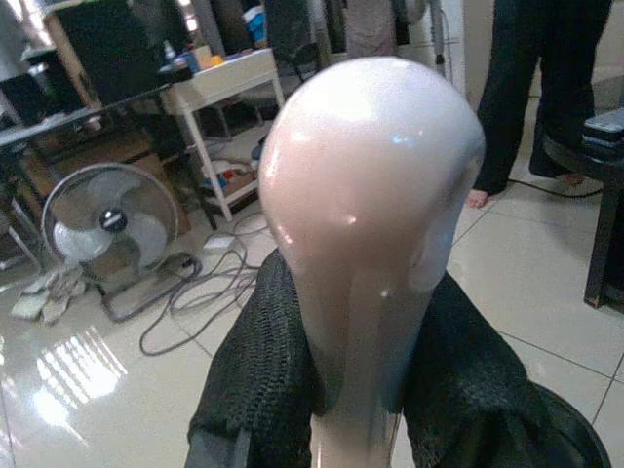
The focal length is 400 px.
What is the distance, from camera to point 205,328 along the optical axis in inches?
48.10

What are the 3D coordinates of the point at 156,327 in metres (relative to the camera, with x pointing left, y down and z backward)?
(0.524, 0.297, -1.280)

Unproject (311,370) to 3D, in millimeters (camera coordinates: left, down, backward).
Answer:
(1, 21, -63)

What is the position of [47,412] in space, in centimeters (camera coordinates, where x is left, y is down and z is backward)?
(73.9, 48.4, -107.1)

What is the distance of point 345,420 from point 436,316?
2.7 centimetres

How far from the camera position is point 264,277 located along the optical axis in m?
0.071

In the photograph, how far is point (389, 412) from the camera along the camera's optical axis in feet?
0.252

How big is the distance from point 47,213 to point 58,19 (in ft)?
2.002

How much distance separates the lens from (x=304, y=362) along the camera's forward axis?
6.1cm

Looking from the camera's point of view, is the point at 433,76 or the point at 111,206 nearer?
the point at 433,76

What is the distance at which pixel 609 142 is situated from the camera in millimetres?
855

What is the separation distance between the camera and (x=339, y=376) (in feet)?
0.211

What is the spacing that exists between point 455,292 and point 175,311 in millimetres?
1375

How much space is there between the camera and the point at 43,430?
1023 millimetres

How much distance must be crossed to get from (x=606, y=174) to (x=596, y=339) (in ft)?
1.250

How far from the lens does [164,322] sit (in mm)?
1290

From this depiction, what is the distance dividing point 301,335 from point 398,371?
0.018m

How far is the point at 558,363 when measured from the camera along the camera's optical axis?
88.1 cm

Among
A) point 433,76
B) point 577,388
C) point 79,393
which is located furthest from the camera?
point 79,393

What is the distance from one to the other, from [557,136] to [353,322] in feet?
3.600

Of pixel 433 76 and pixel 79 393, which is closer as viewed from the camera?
pixel 433 76

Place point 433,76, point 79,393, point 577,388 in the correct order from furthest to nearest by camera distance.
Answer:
point 79,393 → point 577,388 → point 433,76

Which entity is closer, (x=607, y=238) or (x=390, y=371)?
(x=390, y=371)
